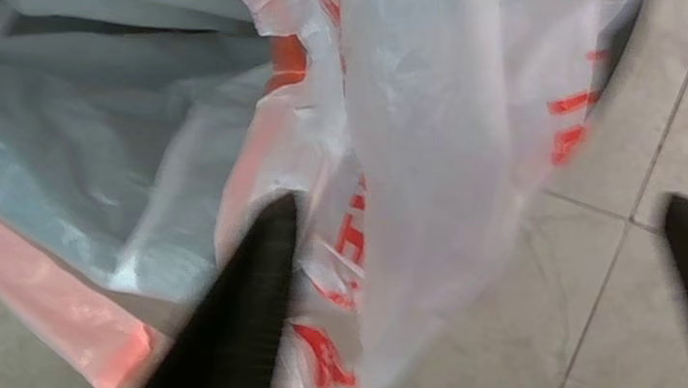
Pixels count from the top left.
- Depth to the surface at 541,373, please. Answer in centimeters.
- Roughly 49.4 cm
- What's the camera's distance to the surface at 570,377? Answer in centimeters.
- Roughly 48.7 cm
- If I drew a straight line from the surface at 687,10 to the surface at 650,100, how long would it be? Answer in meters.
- Roughly 0.066 m
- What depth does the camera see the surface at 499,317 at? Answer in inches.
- Roughly 19.6 in
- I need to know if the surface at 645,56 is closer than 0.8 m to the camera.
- Yes
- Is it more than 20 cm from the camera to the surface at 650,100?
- Yes
